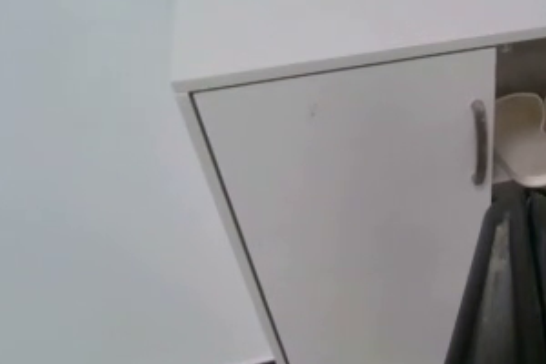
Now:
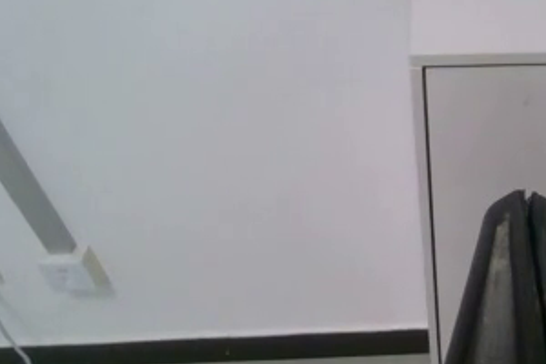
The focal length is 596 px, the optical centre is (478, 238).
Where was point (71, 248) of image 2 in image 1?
out of view
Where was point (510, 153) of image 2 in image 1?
[309, 166]
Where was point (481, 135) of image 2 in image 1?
[272, 152]
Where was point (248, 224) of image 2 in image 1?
[64, 286]
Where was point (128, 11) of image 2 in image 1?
out of view
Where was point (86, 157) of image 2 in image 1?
out of view
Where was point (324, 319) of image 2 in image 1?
out of view
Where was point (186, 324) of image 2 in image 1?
out of view
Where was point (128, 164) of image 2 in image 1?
out of view
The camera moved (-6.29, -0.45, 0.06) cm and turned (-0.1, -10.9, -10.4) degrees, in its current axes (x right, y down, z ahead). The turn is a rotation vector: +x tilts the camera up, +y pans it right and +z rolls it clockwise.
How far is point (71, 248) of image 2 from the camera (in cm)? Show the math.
In image 1: out of view, so can't triangulate
Depth ≈ 96.4 cm
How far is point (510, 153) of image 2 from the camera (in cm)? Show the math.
In image 1: (309, 166)
Lens distortion: small
Corrected for the turn = (309, 166) rotated by (0.1, 10.9, 10.4) degrees = (441, 149)
Disparity in x = 441 − 510 = -69 px
Pixels from centre = 441 − 478 = -37 px
Depth = (focal length × move right − pixels from centre × move ahead) / disparity = (596 × (-6.29) − (-37) × 0.06) / (-69) = (-3748.84 − (-2.22)) / (-69) = -3746.62 / (-69) = 54.3 cm
